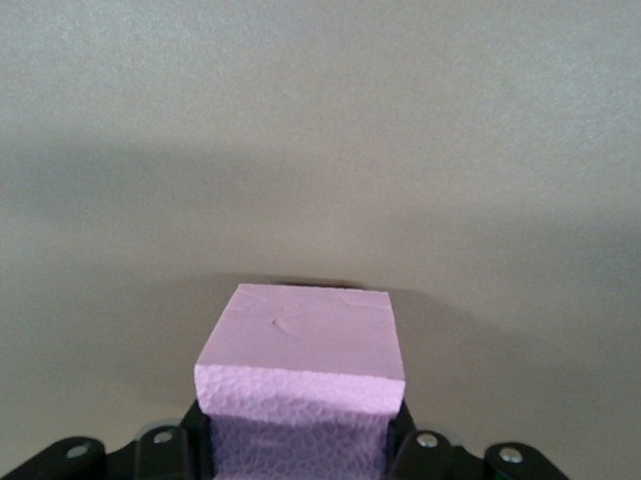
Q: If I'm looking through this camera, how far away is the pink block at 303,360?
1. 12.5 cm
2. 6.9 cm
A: 1.
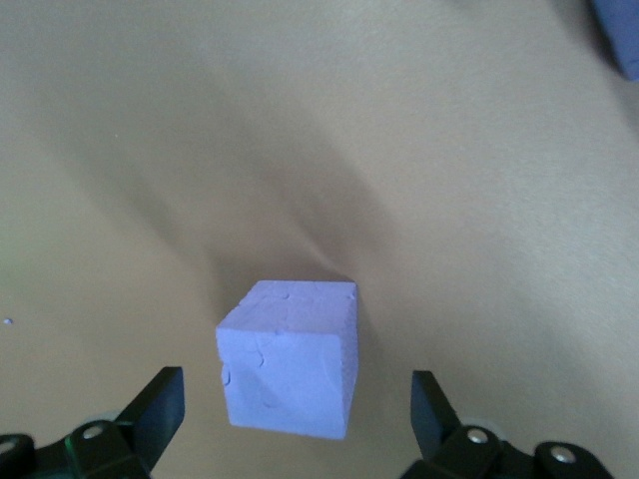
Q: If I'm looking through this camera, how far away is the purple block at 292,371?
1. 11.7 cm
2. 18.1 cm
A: 2.
